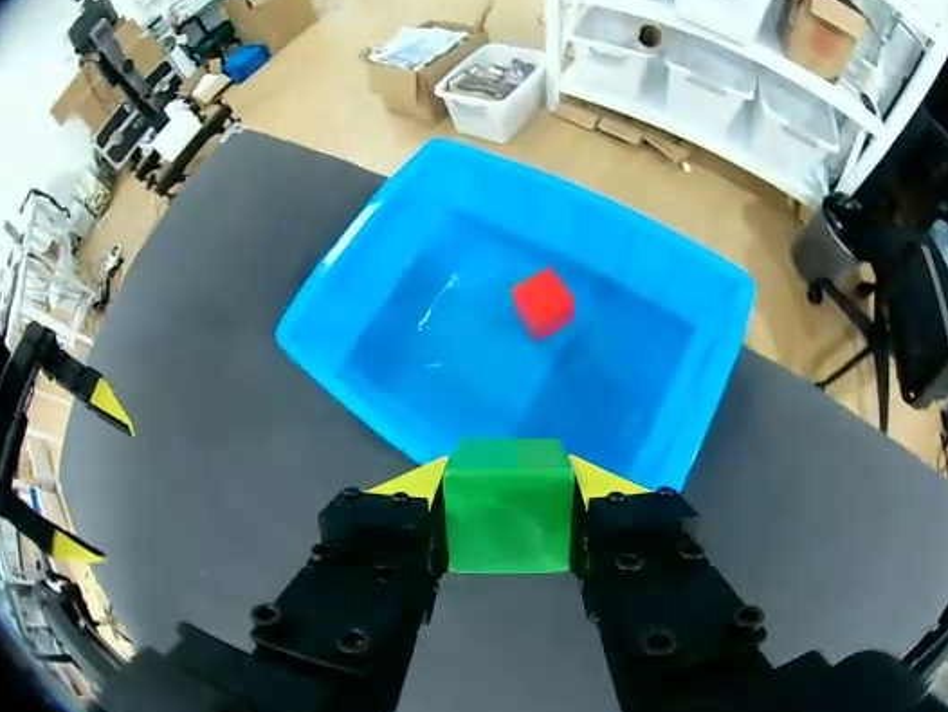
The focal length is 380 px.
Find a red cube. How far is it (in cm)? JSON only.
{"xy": [543, 303], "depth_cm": 22.4}
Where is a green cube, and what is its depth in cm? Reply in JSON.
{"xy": [507, 489], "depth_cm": 9.2}
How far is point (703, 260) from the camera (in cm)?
19.1
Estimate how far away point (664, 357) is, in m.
0.24
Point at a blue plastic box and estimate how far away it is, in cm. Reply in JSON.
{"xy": [404, 325], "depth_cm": 25.9}
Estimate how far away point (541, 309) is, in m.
0.22
